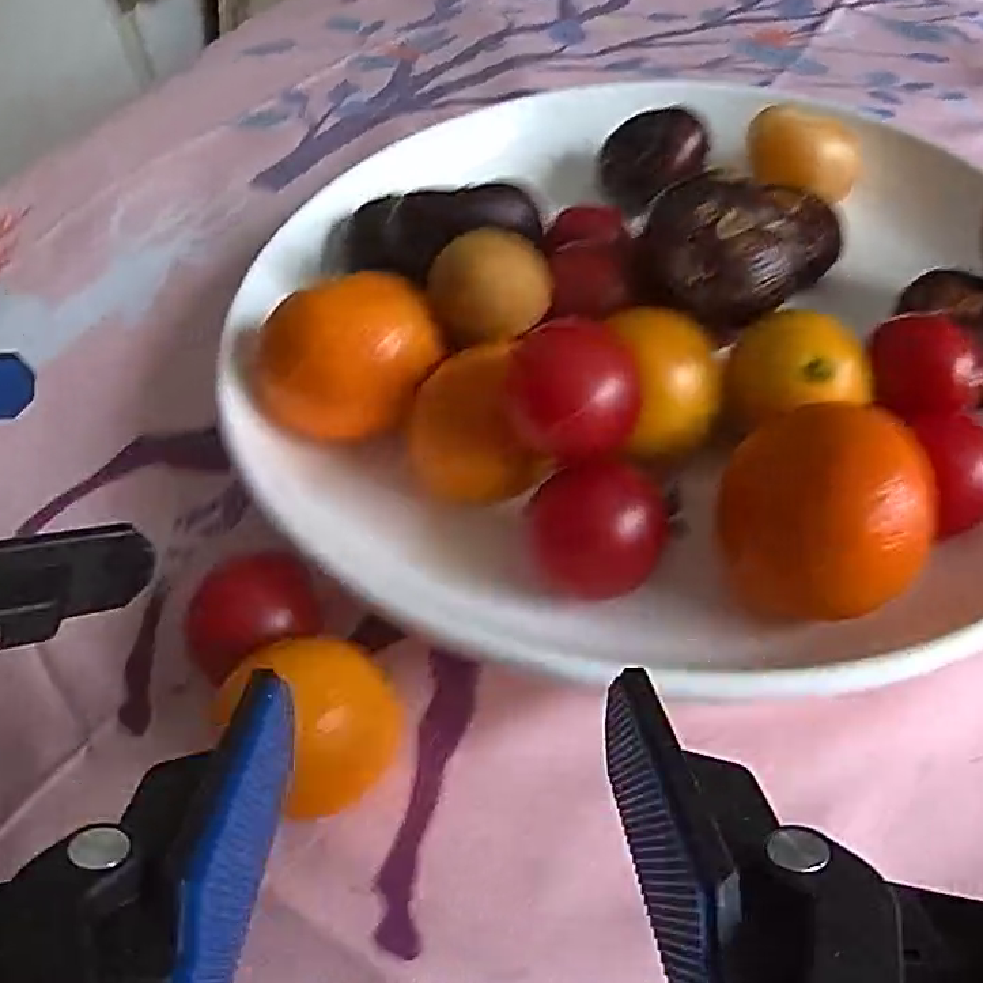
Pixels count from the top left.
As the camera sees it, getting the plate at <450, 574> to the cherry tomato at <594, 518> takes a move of 29 mm to the right, 13 mm up and 20 mm back.
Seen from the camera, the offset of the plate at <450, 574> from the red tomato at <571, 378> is 23 mm to the left, 40 mm down and 26 mm forward.
